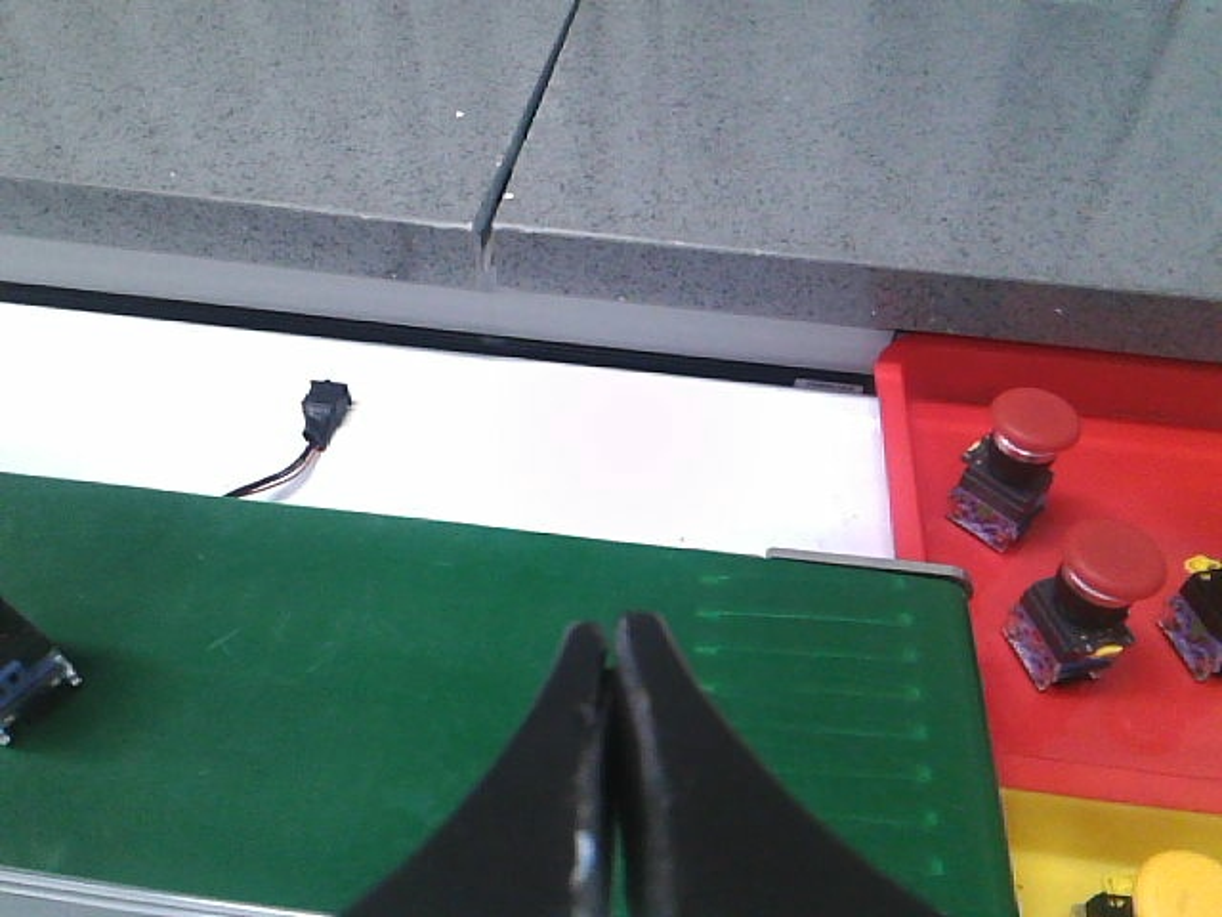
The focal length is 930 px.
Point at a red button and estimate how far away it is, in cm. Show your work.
Position in the image: (1114, 564)
Edges: (1114, 520), (1114, 606)
Span in pixels = 606 - 520 = 86 px
Real span ≈ 3.4 cm
Distance = focal length * real span / span in pixels = 930 * 3.4 / 86 = 36.8 cm
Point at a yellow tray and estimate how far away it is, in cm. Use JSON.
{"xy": [1072, 841], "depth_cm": 34.7}
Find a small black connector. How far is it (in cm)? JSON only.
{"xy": [329, 400], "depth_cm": 49.3}
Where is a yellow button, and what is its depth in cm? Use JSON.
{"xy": [1177, 879], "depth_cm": 27.7}
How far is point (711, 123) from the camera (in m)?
0.539
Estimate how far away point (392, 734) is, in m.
0.311
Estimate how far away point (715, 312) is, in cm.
50.7
